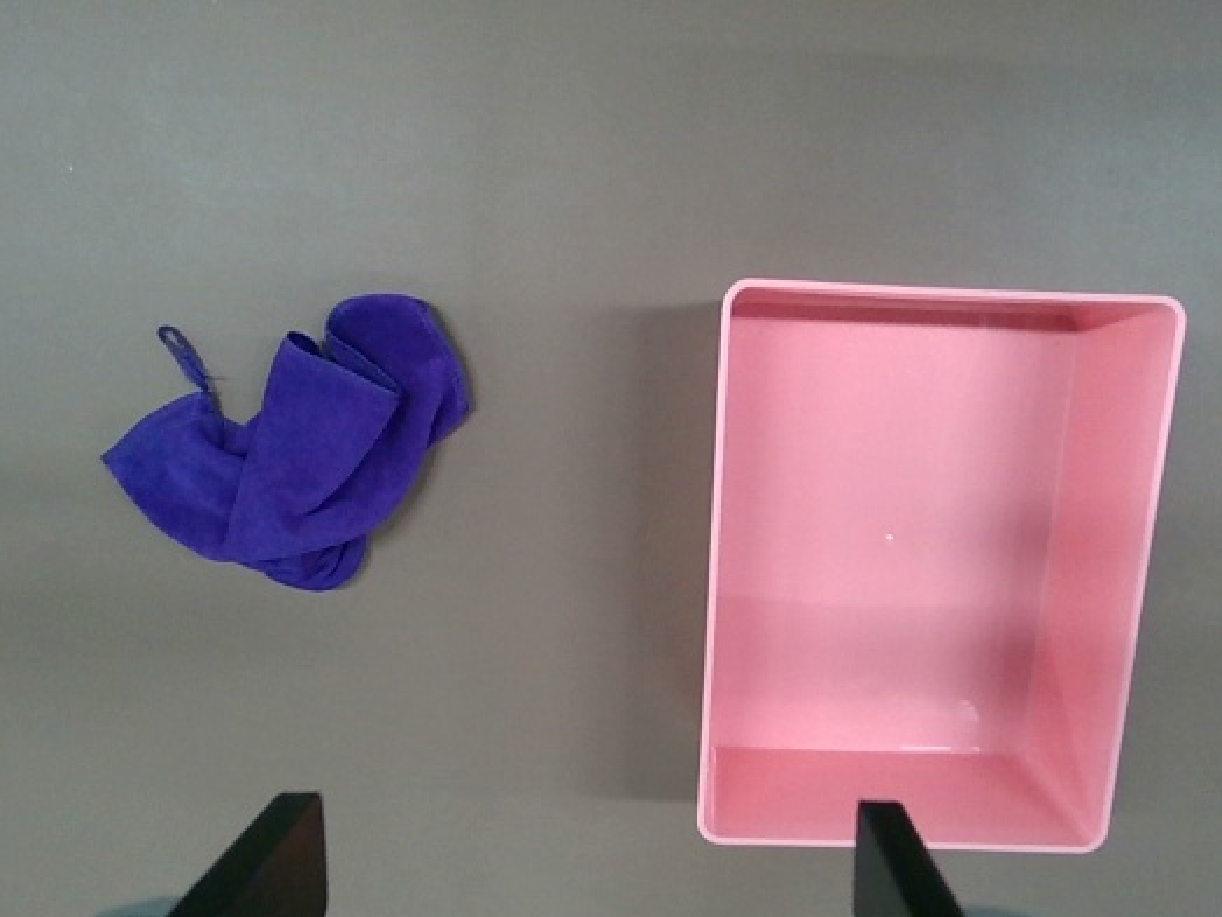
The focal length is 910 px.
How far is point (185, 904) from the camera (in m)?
0.115
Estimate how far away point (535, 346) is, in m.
0.564
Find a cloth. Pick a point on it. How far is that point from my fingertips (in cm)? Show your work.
Where the fingertips would meet: at (599, 817), depth ≈ 16.4 cm
Cloth: at (283, 495), depth ≈ 54.4 cm
Ahead = object depth - fingertip depth = 54.4 - 16.4 = 38.0 cm
Right of the fingertips ≈ -21.6 cm
Down from the fingertips ≈ -5.6 cm
Distance = sqrt(ahead^2 + right^2 + down^2) = sqrt(38.0^2 + (-21.6)^2 + (-5.6)^2) = 44.1 cm
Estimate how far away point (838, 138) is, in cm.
53.9
